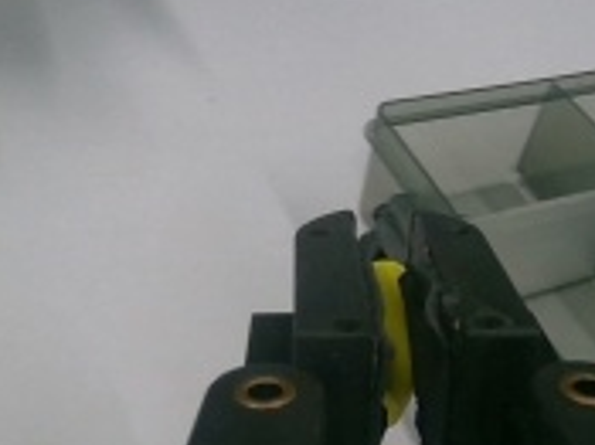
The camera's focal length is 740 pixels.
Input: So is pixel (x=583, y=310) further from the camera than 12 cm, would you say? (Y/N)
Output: Y.
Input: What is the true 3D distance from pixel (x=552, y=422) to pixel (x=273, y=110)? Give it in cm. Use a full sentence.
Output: Taking depth into account, pixel (x=552, y=422) and pixel (x=273, y=110) are 22.3 cm apart.
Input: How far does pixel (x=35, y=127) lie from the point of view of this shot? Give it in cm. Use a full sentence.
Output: Seen from the camera, pixel (x=35, y=127) lies at a depth of 25.6 cm.
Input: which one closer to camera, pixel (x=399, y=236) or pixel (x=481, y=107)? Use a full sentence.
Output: Comparing how far pixel (x=399, y=236) and pixel (x=481, y=107) are from the camera, the nearer is pixel (x=399, y=236).
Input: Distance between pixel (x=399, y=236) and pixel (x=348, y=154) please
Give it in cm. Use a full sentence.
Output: Pixel (x=399, y=236) and pixel (x=348, y=154) sit about 7.5 cm from each other.
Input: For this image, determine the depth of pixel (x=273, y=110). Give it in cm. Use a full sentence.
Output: The distance between the lens and pixel (x=273, y=110) is 27.7 cm.
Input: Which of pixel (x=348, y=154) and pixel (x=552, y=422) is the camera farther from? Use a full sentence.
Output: Of the two, pixel (x=348, y=154) and pixel (x=552, y=422), the farther is pixel (x=348, y=154).
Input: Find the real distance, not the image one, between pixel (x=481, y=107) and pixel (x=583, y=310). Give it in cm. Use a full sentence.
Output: Pixel (x=481, y=107) and pixel (x=583, y=310) are 6.9 cm apart.
